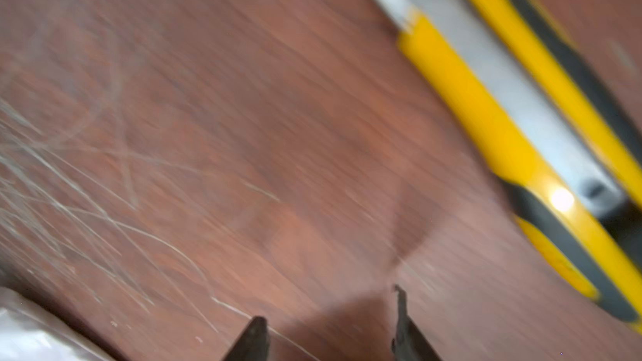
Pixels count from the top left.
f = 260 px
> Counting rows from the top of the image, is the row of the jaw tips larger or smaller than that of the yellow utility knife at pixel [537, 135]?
larger
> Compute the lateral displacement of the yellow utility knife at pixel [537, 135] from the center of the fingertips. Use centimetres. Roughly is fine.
6 cm to the right
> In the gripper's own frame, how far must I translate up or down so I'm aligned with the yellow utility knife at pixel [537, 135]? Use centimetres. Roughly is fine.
7 cm up
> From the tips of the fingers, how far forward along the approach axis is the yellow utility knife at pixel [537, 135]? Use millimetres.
8 mm
